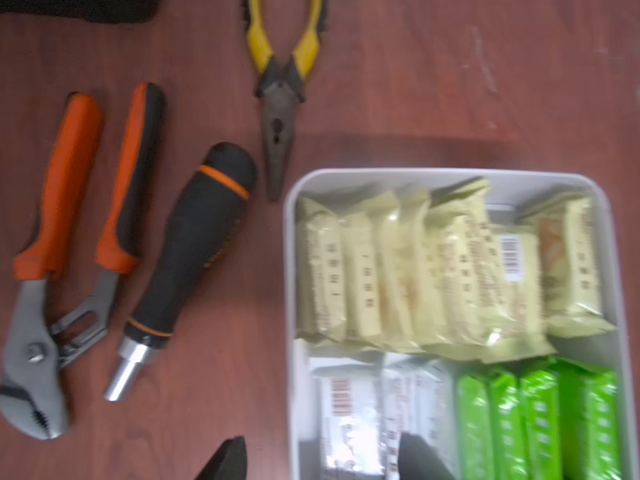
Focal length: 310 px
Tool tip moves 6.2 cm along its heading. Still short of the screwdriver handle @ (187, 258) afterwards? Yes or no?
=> Yes.
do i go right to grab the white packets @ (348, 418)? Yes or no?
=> Yes.
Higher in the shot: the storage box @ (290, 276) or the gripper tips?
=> In the shot, the storage box @ (290, 276) appears higher than the gripper tips.
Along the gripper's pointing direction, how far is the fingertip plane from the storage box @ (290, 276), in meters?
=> About 0.082 m along the axis.
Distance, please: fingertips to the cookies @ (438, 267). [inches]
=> 4.6 in in a straight line.
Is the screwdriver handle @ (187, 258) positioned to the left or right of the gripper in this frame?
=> Easy: left.
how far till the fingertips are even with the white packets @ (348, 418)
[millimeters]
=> I'd say 65 mm.
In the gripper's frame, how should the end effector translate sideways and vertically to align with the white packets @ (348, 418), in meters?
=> Move 0.013 m right and 0.071 m down.
